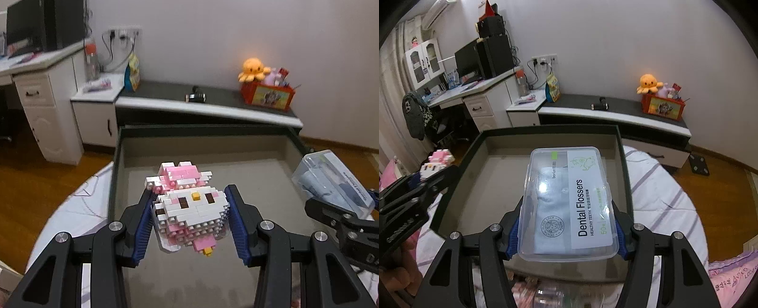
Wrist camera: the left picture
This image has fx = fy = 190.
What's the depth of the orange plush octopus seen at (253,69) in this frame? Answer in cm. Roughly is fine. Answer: About 102 centimeters.
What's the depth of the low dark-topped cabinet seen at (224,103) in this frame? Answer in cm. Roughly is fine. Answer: About 111 centimeters.
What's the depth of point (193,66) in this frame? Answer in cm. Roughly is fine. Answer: About 118 centimeters.
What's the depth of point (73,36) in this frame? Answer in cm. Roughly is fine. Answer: About 82 centimeters.
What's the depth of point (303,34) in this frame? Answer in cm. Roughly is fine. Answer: About 95 centimeters.
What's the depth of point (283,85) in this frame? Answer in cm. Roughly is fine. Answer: About 112 centimeters.
